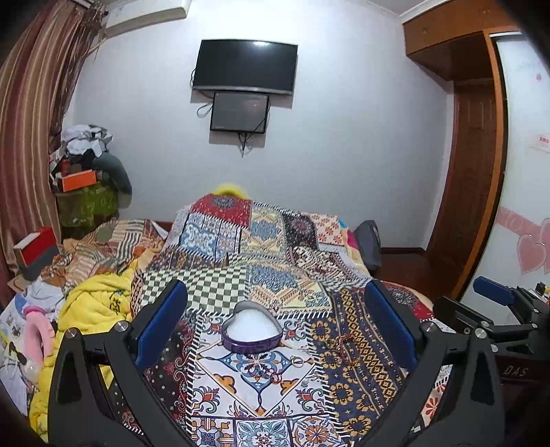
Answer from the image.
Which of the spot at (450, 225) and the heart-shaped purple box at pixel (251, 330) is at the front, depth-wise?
It's the heart-shaped purple box at pixel (251, 330).
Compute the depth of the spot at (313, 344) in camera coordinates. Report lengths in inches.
Looks like 13.4 inches.
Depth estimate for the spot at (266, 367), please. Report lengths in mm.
About 270 millimetres.
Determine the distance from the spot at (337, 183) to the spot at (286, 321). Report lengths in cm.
The distance is about 146.7 centimetres.
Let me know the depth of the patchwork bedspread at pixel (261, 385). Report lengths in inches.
I'd estimate 9.3 inches.
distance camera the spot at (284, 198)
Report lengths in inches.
The spot at (284, 198) sits about 65.8 inches away.
